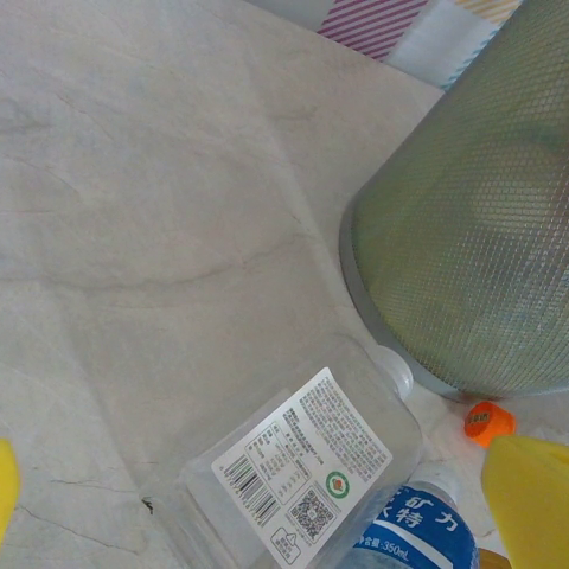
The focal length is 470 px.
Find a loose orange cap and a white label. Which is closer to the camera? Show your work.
Loose orange cap: pixel (490, 420), depth ≈ 31.6 cm
White label: pixel (306, 468), depth ≈ 22.3 cm
Compare the depths: 22.3 < 31.6
Answer: white label
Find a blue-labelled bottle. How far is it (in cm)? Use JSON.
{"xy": [419, 535], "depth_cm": 22.5}
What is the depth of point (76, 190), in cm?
29.7
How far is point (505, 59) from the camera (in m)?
0.247
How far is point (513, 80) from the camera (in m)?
0.237
